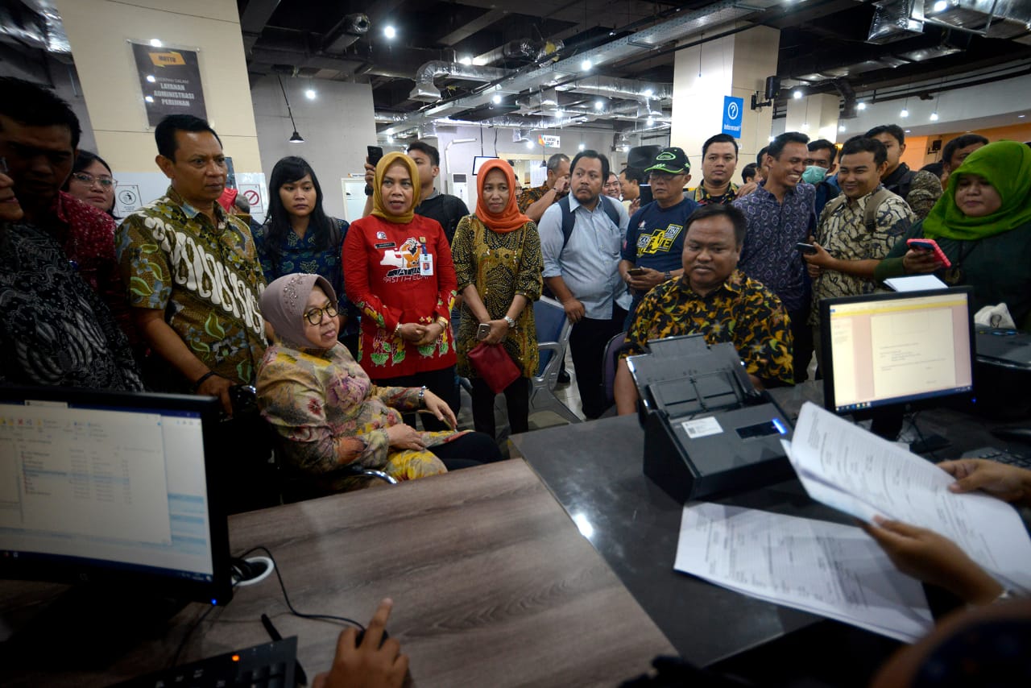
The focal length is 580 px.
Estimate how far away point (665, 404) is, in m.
0.998
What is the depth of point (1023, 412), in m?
1.226
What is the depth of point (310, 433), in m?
1.215
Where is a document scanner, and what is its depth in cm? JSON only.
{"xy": [705, 421], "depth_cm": 98.8}
